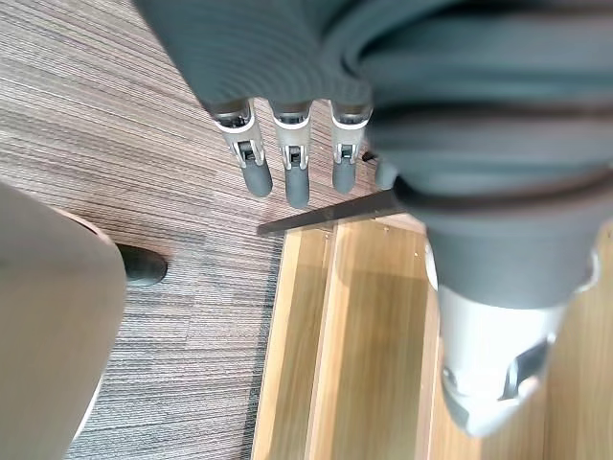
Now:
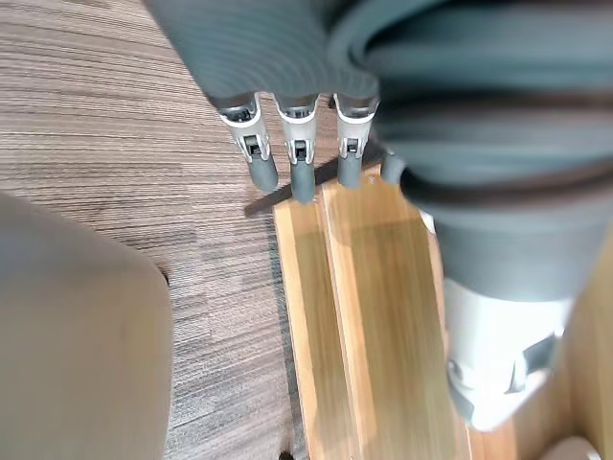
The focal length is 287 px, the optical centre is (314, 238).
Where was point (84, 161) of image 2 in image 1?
[131, 144]
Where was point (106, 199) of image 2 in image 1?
[137, 183]
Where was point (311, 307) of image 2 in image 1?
[294, 340]
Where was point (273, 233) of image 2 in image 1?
[278, 257]
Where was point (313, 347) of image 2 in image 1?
[283, 383]
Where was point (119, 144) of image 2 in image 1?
[167, 139]
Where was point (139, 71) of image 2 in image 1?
hidden
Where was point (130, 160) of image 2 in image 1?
[171, 155]
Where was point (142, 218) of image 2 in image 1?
[162, 209]
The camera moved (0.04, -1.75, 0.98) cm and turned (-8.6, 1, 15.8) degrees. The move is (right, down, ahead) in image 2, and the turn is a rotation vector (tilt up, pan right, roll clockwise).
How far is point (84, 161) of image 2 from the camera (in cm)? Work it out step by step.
In image 1: (131, 144)
Lens distortion: small
Corrected for the turn = (131, 144) rotated by (8.6, -1, -15.8) degrees = (89, 152)
Shift in y = 152 - 161 = -9 px, too small to triangulate
Estimated depth ≈ 46.7 cm
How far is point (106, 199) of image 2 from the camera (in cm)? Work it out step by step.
In image 1: (137, 183)
Lens distortion: small
Corrected for the turn = (137, 183) rotated by (8.6, -1, -15.8) degrees = (110, 190)
Shift in y = 190 - 199 = -9 px, too small to triangulate
Estimated depth ≈ 47.9 cm
